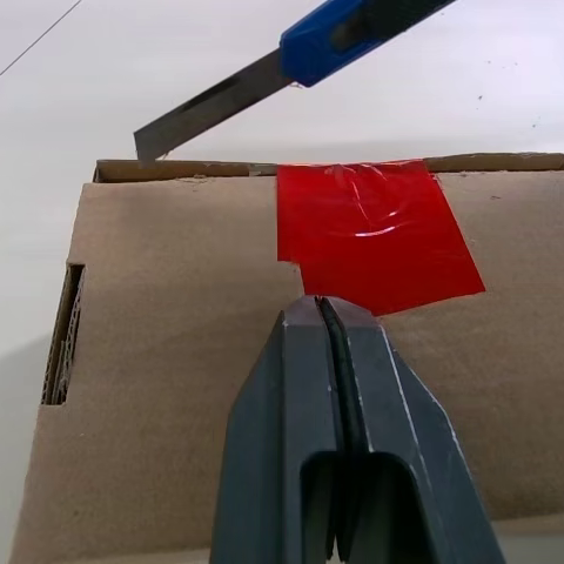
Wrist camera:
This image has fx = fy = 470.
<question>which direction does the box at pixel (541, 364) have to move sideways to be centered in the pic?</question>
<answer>left</answer>
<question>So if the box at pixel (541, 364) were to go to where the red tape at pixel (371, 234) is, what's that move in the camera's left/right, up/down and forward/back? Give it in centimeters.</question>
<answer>left 3.4 centimeters; up 3.2 centimeters; forward 2.4 centimeters</answer>
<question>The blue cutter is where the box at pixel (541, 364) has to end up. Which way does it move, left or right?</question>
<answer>left</answer>
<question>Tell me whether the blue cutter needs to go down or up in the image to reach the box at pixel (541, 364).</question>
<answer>down</answer>
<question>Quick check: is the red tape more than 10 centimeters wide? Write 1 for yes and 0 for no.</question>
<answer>0</answer>
